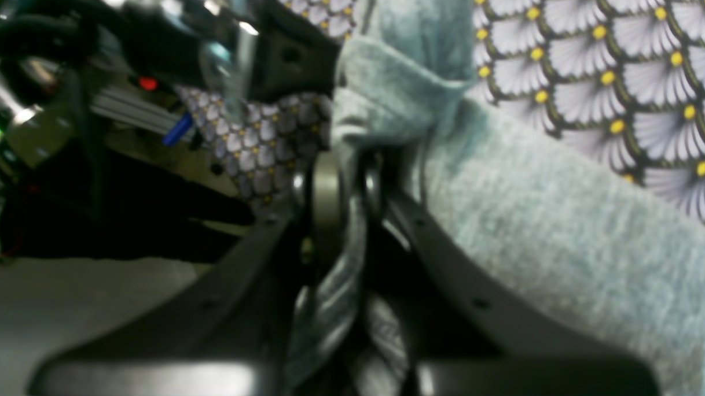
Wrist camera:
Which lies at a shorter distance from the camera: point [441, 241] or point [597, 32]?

point [441, 241]

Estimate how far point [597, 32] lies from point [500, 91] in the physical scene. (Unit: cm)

5.3 cm

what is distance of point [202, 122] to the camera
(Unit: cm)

39.9 cm

